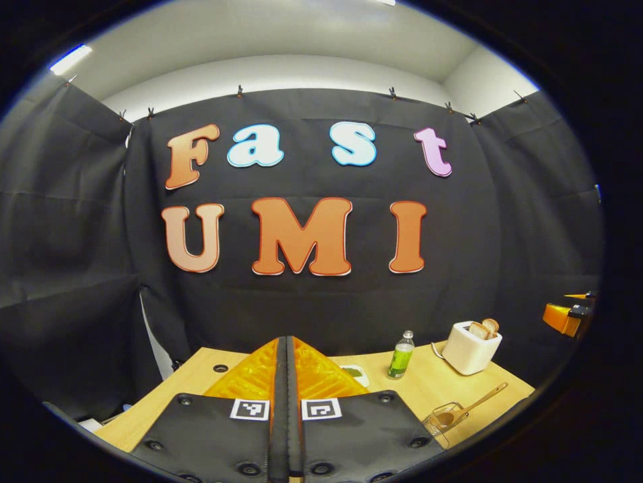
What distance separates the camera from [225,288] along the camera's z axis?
0.787 metres

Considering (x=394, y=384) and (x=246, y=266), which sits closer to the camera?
(x=394, y=384)

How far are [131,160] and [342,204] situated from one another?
1106 mm

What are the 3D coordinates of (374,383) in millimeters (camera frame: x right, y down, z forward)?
(204, 520, 546)

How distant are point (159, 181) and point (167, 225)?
255 millimetres

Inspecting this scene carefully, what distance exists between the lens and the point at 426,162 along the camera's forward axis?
81.9 centimetres

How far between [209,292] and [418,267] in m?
0.880

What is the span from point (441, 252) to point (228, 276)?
90.0 cm

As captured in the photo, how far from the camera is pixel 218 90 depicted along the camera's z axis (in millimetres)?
755

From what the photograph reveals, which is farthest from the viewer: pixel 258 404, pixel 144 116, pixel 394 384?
pixel 144 116

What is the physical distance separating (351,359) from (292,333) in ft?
0.900

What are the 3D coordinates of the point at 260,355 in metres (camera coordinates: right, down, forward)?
(-0.035, 0.082, 0.113)

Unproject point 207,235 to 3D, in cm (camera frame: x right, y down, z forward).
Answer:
(-45.2, -3.1, 77.0)

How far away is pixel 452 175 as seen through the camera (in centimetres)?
82.5

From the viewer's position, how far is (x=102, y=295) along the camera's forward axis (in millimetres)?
497

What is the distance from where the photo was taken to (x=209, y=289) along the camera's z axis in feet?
2.604

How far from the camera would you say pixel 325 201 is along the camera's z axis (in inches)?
30.82

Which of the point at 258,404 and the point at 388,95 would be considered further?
the point at 388,95

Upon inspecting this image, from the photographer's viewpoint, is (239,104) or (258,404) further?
(239,104)

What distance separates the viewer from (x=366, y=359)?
28.62 inches

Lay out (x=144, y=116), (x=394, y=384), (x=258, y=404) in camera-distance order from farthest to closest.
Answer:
(x=144, y=116), (x=394, y=384), (x=258, y=404)

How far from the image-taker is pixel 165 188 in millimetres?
758

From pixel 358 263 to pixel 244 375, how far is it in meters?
0.736
